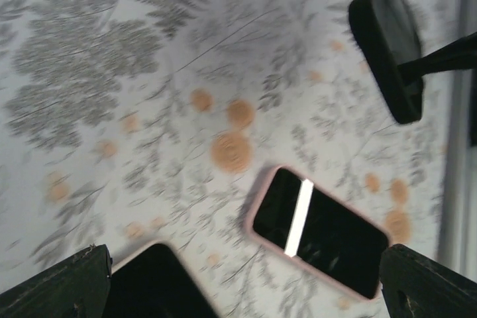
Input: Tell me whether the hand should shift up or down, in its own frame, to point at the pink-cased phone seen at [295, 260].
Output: Move the gripper down.
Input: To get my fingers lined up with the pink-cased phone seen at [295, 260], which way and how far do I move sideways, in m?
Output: Should be 0.046 meters to the right.
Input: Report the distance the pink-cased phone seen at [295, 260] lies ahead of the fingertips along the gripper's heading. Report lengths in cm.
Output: 11.9 centimeters along the approach axis.
